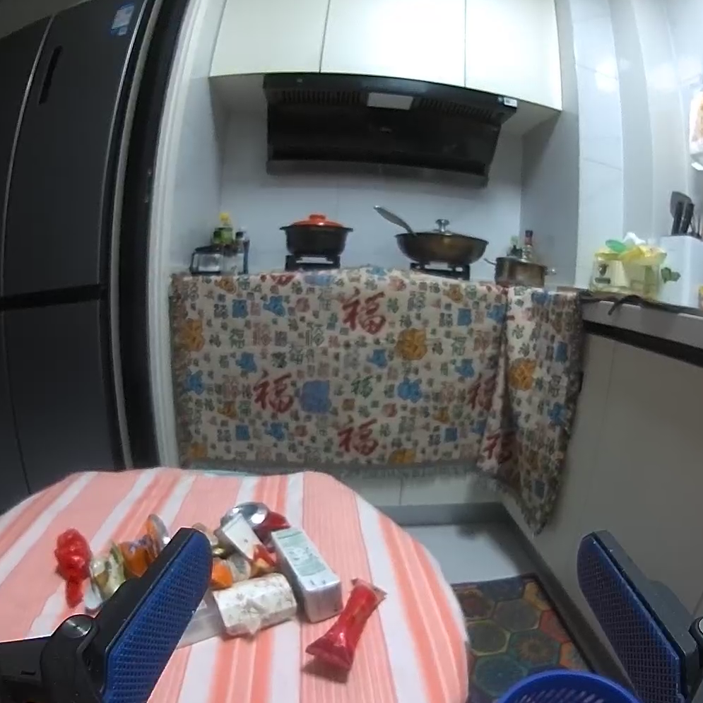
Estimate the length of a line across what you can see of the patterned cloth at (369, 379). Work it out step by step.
Actual span ≈ 58.2 cm
Endpoints: (358, 468), (384, 269)
Span in the image = sqrt((384 - 358)^2 + (468 - 269)^2) = 201 px
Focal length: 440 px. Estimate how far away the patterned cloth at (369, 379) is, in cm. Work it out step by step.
Distance = focal length * actual span / span in the image = 440 * 58.2 / 201 = 127.4 cm
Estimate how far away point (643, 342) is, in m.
0.728
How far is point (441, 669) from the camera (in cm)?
35.4
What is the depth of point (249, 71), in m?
1.085
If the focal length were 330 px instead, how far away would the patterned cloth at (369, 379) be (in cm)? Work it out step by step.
Distance = focal length * actual span / span in the image = 330 * 58.2 / 201 = 95.6 cm
